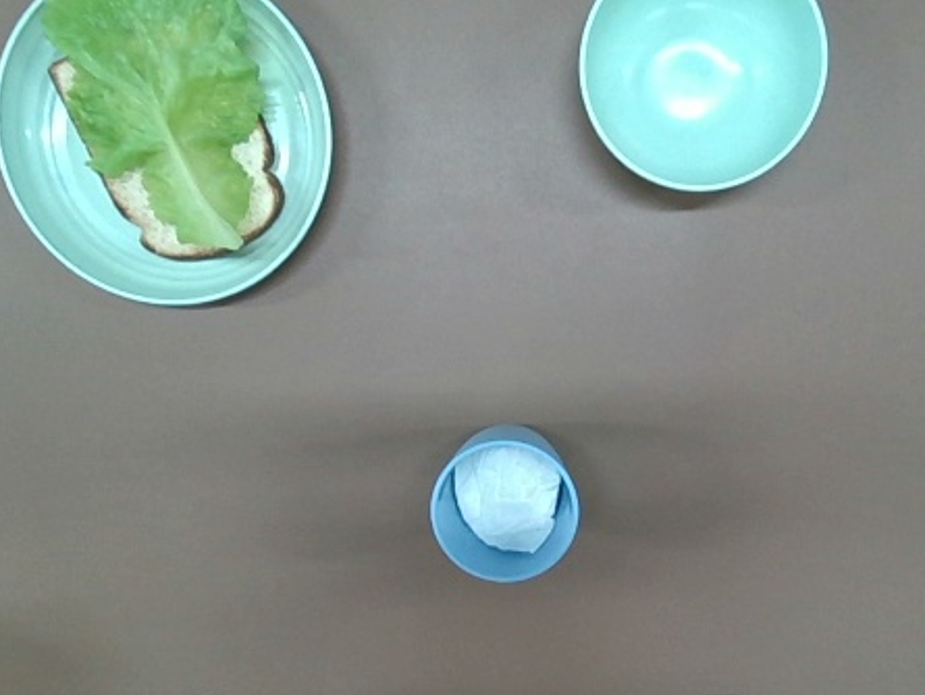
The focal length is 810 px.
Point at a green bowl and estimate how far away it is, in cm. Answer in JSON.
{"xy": [705, 36], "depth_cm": 46.7}
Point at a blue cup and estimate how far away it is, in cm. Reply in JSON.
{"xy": [468, 552], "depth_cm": 47.2}
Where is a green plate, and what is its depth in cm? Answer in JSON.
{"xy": [63, 202], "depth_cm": 48.8}
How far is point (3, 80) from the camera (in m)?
0.467
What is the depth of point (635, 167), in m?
0.450
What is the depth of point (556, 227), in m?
0.504
